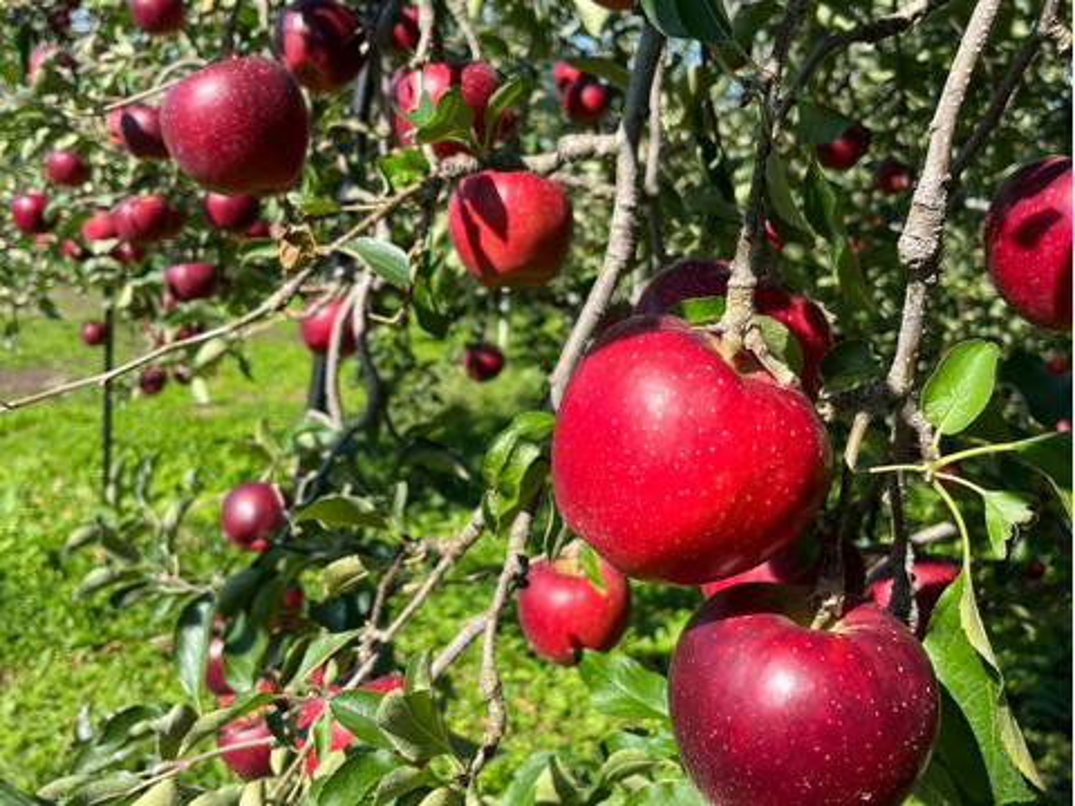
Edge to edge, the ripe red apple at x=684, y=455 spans 8.1 cm.
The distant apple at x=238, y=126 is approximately 8.0 cm in width.
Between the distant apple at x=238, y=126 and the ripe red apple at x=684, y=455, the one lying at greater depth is the distant apple.
